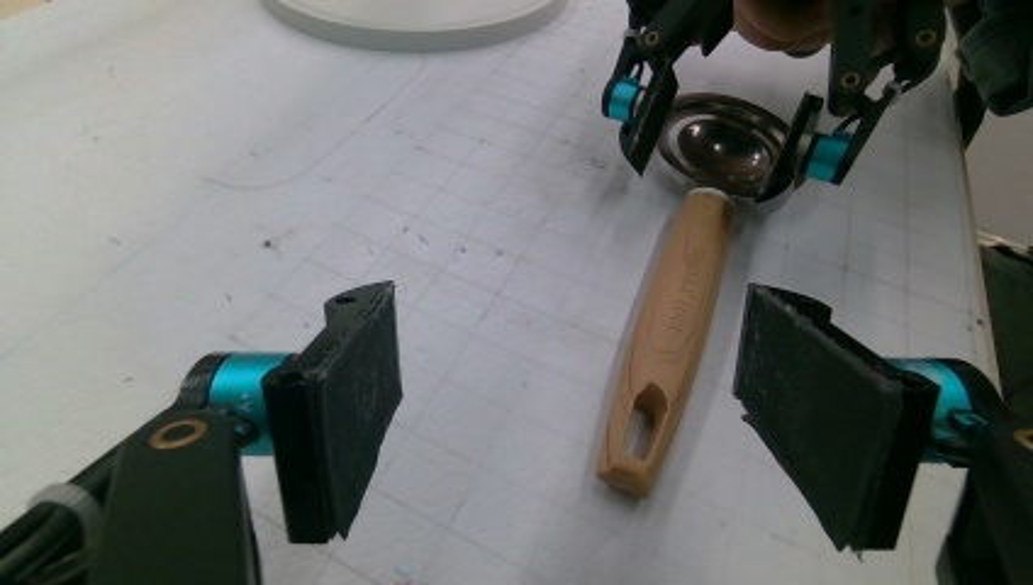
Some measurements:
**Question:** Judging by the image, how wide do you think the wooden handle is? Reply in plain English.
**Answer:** 0.021 m or so.

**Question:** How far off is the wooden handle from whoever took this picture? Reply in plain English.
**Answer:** I'd estimate 0.166 m.

